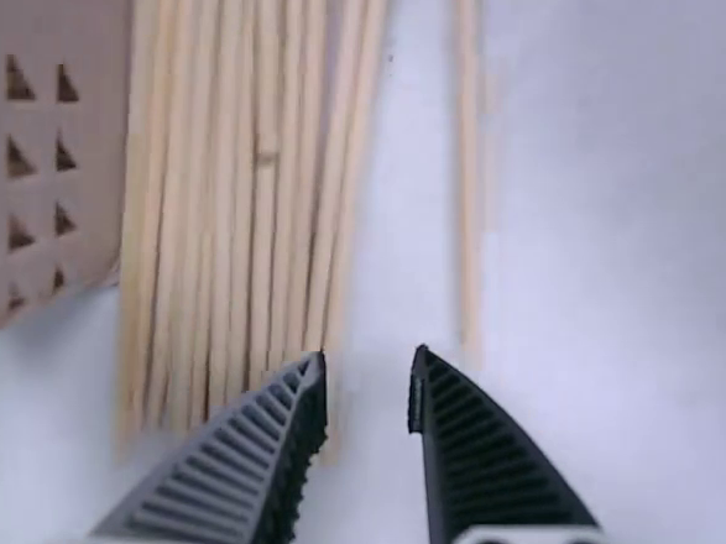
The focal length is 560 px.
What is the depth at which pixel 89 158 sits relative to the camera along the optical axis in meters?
0.143

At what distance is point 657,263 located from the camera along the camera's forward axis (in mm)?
159

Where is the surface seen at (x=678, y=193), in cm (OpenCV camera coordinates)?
(8.4, -2.1, 15.3)

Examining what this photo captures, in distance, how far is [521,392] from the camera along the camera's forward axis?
0.569ft

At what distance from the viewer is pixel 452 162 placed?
0.518 ft

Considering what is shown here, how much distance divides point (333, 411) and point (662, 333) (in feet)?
0.331

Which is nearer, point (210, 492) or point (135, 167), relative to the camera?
point (210, 492)

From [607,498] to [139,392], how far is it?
15.4 centimetres

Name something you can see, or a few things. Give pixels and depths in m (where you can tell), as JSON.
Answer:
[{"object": "stray chopstick", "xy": [465, 161], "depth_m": 0.156}, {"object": "beige perforated plastic basket", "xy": [38, 124]}]

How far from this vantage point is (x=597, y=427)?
17.4 centimetres

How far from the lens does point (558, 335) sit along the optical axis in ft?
0.551

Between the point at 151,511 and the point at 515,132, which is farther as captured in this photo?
the point at 515,132

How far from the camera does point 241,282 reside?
0.168 m

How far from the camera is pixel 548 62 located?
0.148m

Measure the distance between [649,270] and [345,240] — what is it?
8.6 centimetres

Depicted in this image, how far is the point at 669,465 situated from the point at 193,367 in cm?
15.1

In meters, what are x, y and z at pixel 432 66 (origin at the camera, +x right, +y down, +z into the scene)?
(0.019, -0.055, 0.151)
